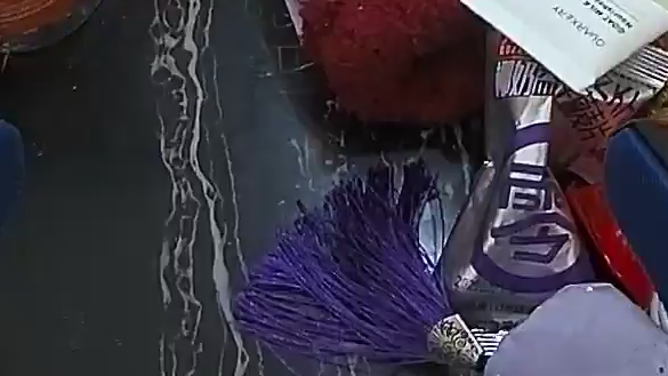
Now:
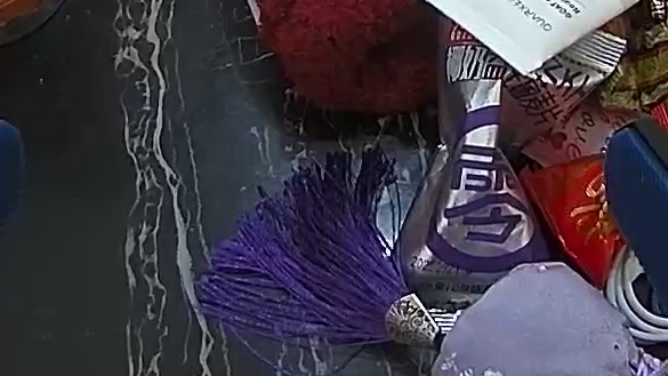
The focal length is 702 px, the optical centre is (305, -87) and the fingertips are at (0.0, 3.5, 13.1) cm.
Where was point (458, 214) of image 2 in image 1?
[505, 233]
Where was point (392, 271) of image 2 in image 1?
[435, 290]
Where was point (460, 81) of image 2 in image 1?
[510, 97]
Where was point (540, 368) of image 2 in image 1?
out of view
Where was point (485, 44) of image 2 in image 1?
[536, 58]
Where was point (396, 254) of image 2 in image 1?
[440, 272]
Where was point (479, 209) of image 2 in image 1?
[526, 229]
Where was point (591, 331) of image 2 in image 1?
[635, 352]
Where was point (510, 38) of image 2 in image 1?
[563, 53]
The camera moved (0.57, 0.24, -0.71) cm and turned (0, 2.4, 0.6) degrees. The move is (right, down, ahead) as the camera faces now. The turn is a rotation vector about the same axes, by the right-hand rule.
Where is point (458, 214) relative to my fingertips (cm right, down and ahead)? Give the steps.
Match in image 1: (505, 233)
Lens distortion: too large to triangulate
Depth ≈ 19.4 cm
Right of the camera ≈ 4.6 cm
Down from the camera ≈ 9.0 cm
From the fingertips = (right, down, depth) - fingertips = (4.6, 9.0, 19.4) - (0.0, 3.5, 13.1) = (4.6, 5.5, 6.3) cm
Between the fingers? no
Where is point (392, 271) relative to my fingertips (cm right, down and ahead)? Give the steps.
Match in image 1: (435, 290)
Lens distortion: too large to triangulate
Depth ≈ 19.6 cm
Right of the camera ≈ 2.7 cm
Down from the camera ≈ 11.0 cm
From the fingertips = (right, down, depth) - fingertips = (2.7, 11.0, 19.6) - (0.0, 3.5, 13.1) = (2.7, 7.5, 6.5) cm
Between the fingers? no
